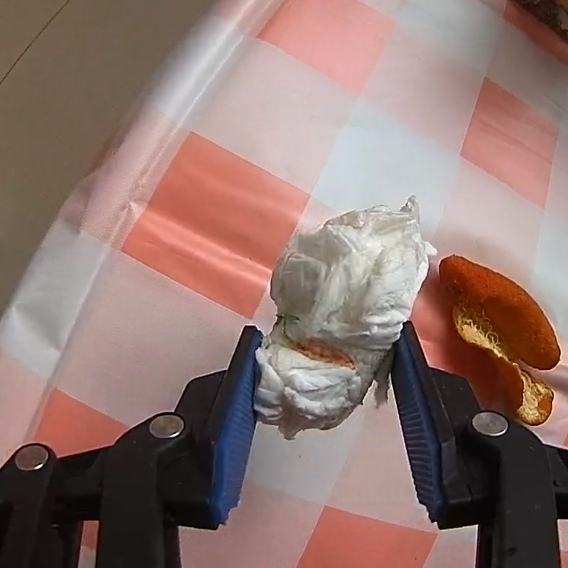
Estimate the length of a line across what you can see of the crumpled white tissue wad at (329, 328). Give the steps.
True size ≈ 6.2 cm
Edge pixels: (293, 439), (371, 207)
Apparent size = √((371 − 293)² + (439 − 207)²) = 245 px
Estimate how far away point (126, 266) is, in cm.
15.7
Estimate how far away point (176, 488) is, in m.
0.06
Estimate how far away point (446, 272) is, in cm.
18.5
